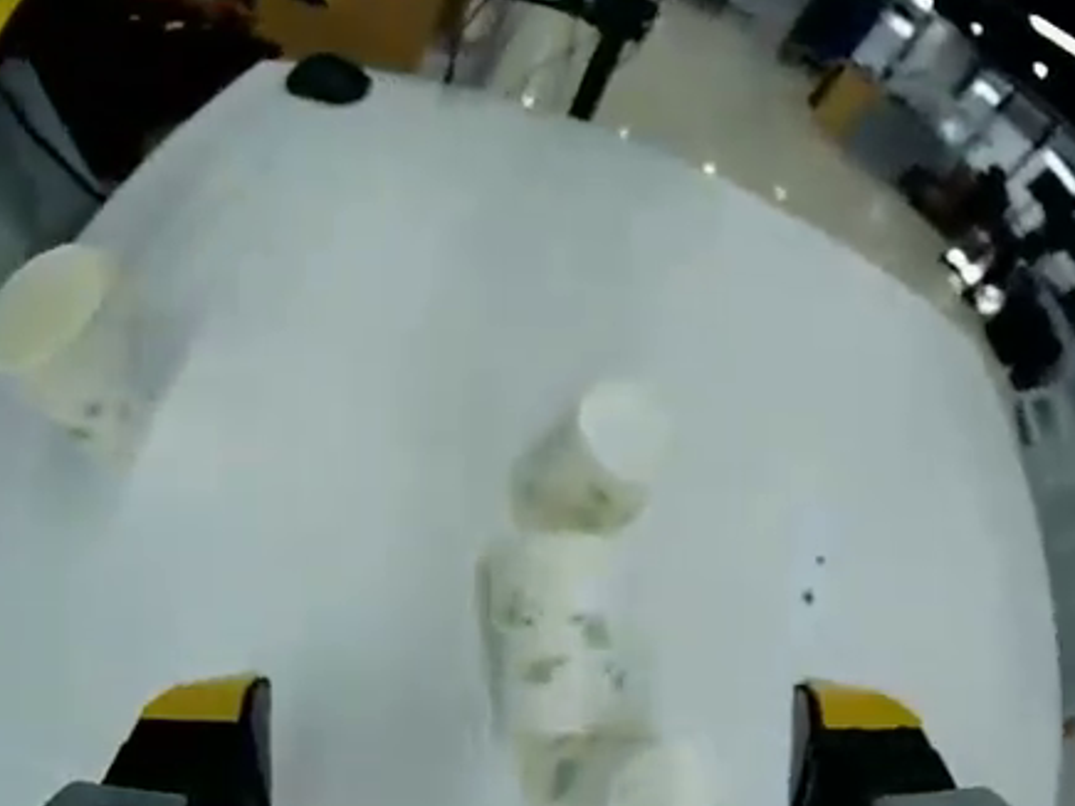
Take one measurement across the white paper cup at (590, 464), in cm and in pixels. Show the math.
Real size ≈ 5.6 cm
Opposite edges: (553, 427), (639, 513)
Size in pixels = √((639 - 553)² + (513 - 427)²) = 122 px
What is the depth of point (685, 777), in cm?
15.7
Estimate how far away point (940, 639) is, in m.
0.33
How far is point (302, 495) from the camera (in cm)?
24.6
